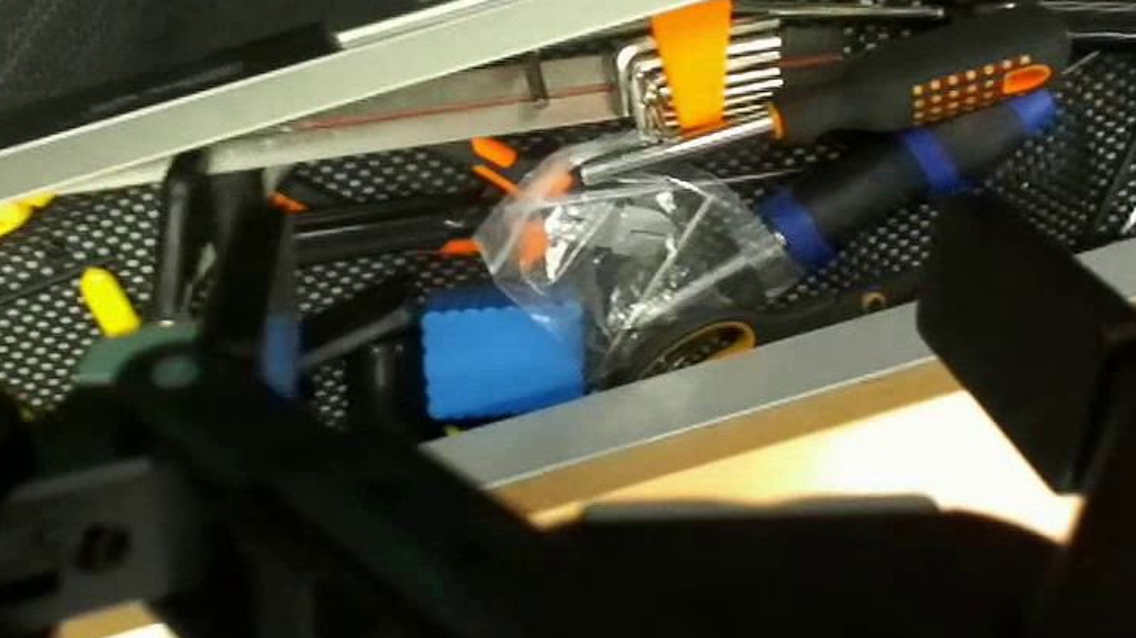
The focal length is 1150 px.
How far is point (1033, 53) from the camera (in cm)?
43.5
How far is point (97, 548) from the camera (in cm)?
10.7
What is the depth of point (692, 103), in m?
0.43
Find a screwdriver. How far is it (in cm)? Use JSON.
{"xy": [953, 66], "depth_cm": 43.4}
